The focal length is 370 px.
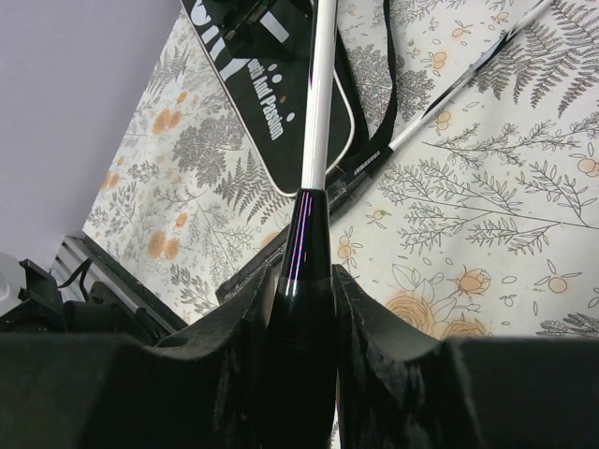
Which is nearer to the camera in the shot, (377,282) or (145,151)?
(377,282)

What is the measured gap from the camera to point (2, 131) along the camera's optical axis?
0.587 meters

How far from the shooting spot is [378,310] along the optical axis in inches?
3.81

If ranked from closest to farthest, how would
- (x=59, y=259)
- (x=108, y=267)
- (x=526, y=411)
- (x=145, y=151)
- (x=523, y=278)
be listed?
1. (x=526, y=411)
2. (x=523, y=278)
3. (x=108, y=267)
4. (x=145, y=151)
5. (x=59, y=259)

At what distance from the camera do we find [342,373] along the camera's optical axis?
0.098 meters

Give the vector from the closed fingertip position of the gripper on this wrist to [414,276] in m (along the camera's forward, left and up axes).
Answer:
(0.120, -0.083, -0.016)

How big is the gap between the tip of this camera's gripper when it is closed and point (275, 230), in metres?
0.221

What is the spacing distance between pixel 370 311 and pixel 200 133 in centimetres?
46.6

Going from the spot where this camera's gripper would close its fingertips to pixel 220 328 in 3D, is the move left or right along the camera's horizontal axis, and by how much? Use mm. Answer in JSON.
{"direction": "left", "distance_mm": 17}

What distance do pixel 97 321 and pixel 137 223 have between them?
0.506 feet

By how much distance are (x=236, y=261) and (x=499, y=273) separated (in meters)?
0.250

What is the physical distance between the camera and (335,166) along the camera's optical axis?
1.029ft

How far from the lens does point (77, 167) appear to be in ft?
2.227

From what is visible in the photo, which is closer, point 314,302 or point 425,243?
point 314,302

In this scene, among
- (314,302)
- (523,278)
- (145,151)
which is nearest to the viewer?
(314,302)

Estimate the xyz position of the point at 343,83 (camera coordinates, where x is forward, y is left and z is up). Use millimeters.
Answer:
(342, -37, 136)

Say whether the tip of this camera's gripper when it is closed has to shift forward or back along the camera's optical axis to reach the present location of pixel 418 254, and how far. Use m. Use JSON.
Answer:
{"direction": "forward", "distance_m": 0.123}

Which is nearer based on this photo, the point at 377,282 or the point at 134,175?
the point at 377,282

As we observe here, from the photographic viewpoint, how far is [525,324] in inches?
8.65

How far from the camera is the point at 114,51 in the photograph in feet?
2.191

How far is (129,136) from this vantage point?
653 mm

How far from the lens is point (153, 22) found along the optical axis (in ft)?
2.300

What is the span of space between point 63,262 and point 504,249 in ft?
2.355

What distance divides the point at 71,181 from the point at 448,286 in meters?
0.695

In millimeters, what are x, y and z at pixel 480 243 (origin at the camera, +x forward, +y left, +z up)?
(249, -121, -10)

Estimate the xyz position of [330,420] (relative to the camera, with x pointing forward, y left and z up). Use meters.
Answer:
(0.114, -0.009, -0.060)

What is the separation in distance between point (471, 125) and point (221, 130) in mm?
312
